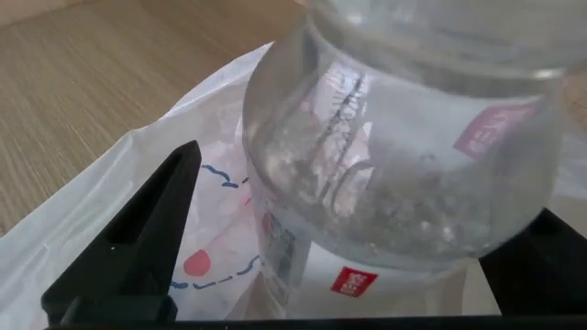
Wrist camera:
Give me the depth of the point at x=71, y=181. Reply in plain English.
The z-distance from the camera to the point at x=71, y=181 is 216 millimeters.

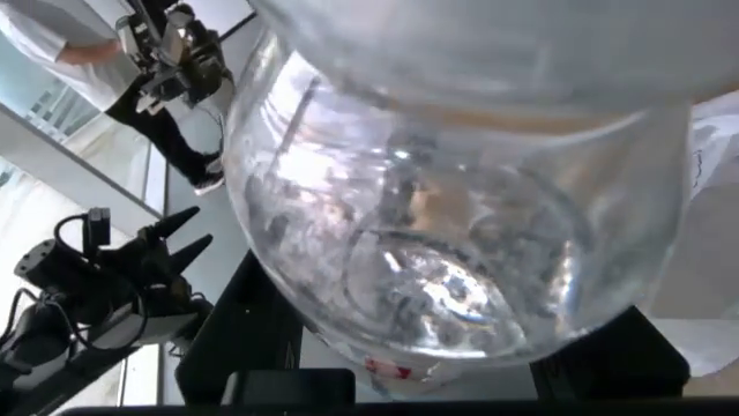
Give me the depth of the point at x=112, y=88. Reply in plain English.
The z-distance from the camera to the point at x=112, y=88 is 2836 millimeters.

